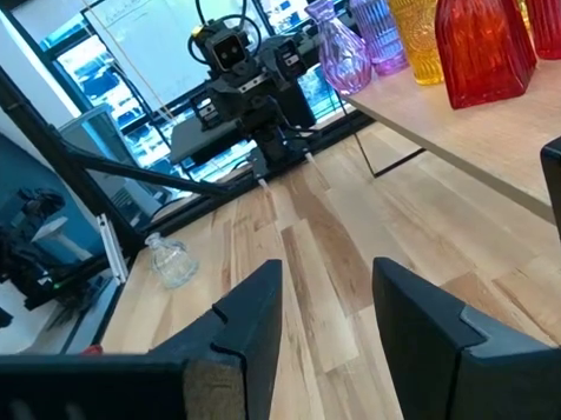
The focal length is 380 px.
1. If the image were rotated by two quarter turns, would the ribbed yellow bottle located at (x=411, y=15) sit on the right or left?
left
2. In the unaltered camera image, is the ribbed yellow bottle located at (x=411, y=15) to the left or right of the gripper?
right
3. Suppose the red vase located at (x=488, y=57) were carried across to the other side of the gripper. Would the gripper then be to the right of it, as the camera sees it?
yes
